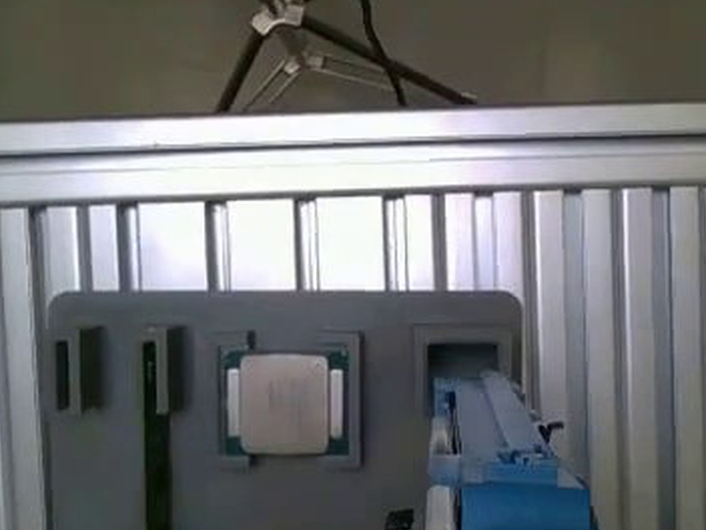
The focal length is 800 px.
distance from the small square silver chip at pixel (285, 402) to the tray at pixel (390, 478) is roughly 2 inches
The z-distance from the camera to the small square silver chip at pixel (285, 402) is 13 inches.
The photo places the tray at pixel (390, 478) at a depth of 14 inches.
